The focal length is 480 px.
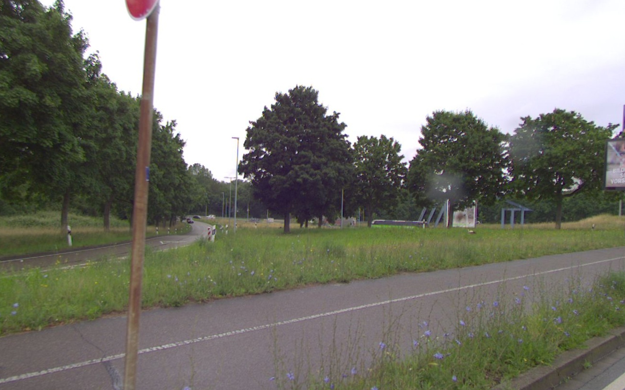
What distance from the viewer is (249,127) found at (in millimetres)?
48814

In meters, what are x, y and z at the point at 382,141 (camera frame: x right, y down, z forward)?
(8.97, -6.65, 63.83)

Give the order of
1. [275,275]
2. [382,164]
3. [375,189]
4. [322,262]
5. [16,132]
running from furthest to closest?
[375,189]
[382,164]
[16,132]
[322,262]
[275,275]

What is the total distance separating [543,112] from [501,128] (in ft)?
14.4

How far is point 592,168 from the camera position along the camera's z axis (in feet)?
161

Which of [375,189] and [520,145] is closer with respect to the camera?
[520,145]

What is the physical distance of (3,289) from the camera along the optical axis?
6.12m

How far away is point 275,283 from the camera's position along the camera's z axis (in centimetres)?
786

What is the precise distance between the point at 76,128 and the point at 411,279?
2376cm

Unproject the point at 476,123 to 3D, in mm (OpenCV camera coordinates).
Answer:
(18286, -7728, 56456)

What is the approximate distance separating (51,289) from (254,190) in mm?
42587

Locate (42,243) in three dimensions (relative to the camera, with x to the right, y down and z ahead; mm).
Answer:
(-14279, 2443, 23857)

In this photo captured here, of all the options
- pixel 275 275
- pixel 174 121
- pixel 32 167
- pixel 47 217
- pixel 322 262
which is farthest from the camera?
pixel 47 217

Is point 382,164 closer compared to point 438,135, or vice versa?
point 438,135

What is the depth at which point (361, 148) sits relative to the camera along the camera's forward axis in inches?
2469

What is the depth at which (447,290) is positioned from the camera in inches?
337

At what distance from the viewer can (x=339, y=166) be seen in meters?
45.7

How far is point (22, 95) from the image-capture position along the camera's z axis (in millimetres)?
16176

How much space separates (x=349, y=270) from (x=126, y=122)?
23665 millimetres

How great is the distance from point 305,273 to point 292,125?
1561 inches

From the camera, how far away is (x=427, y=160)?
55.6m

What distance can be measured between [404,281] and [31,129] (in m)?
15.4
